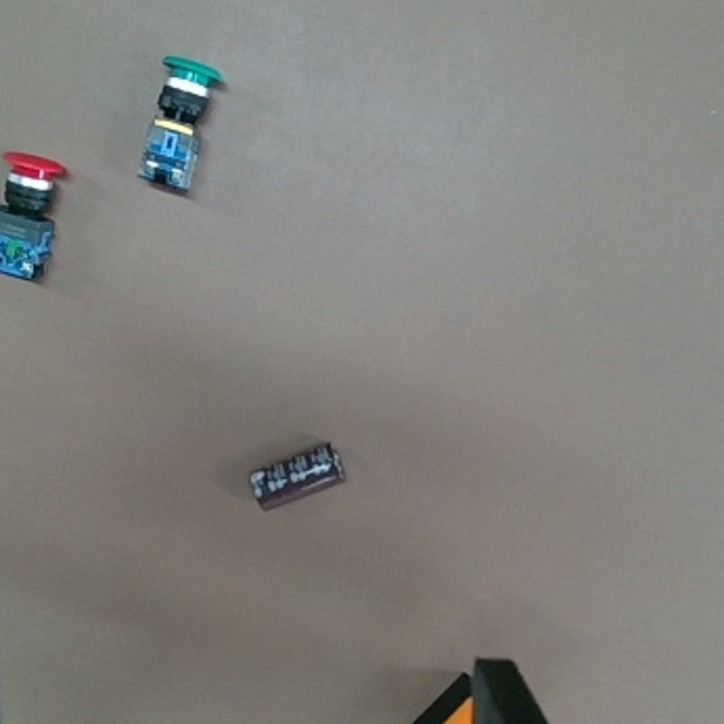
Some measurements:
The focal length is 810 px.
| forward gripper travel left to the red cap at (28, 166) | 37.0 cm |
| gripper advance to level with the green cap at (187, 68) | 36.5 cm |
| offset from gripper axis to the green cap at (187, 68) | left 5.3 cm and up 21.5 cm |
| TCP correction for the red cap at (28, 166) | left 15.6 cm and up 15.6 cm |
